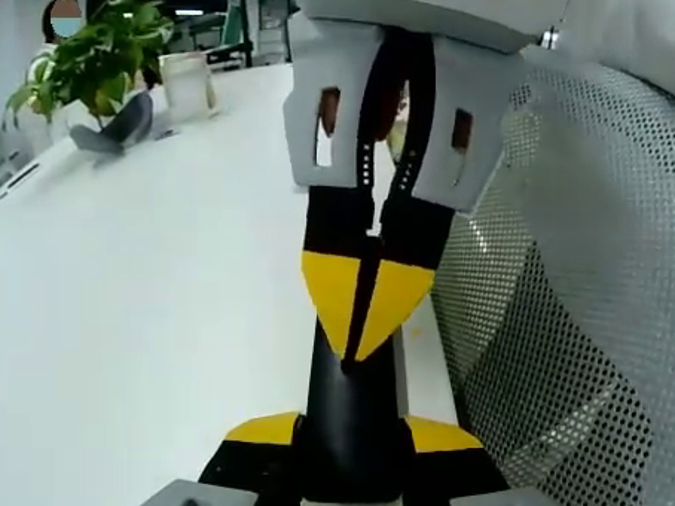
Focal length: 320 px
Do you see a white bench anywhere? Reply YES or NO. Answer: YES.
